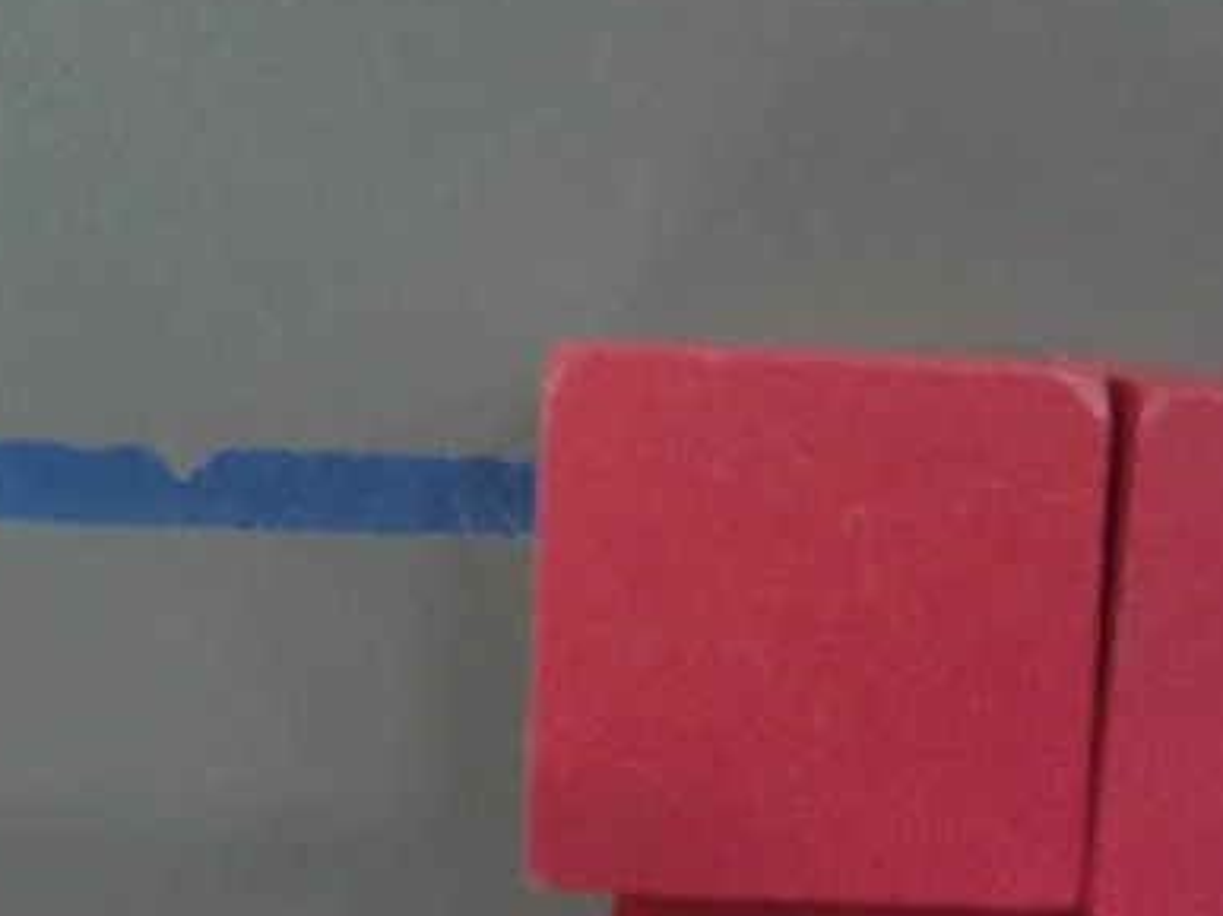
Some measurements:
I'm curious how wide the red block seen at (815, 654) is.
0.050 m
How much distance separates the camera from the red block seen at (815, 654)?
0.132 m
